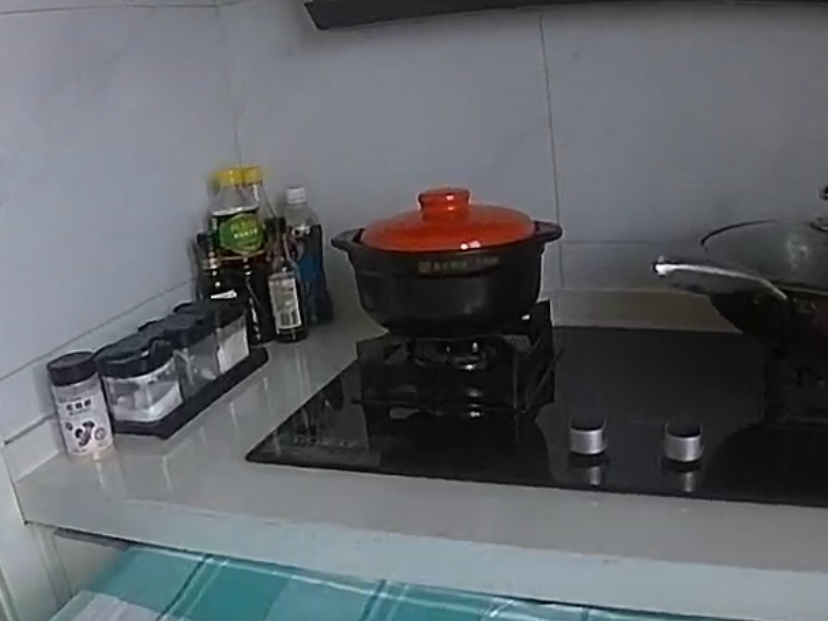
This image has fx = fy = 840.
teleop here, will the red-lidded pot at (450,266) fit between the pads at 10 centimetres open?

no

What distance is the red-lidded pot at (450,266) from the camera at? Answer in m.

0.821 metres

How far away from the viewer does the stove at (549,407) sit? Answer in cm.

85.7 centimetres

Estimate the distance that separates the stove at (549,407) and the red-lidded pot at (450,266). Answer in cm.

18.0 centimetres

